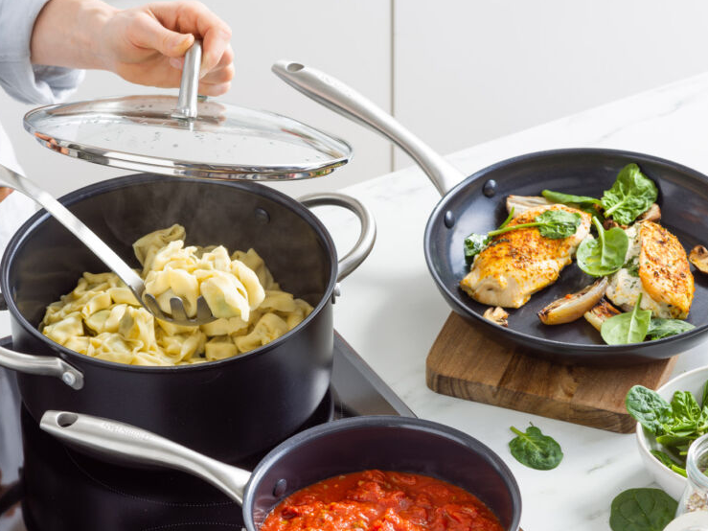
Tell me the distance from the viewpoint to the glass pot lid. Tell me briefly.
Its depth is about 1.19m.
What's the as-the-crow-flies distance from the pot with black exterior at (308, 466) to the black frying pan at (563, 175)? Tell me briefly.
roughly 0.42m
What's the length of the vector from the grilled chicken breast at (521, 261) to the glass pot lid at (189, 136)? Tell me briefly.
Approximately 0.29m.
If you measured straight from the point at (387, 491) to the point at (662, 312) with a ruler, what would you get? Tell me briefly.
My estimate is 0.29m.
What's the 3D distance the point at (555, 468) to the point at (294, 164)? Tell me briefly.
Close to 0.29m.
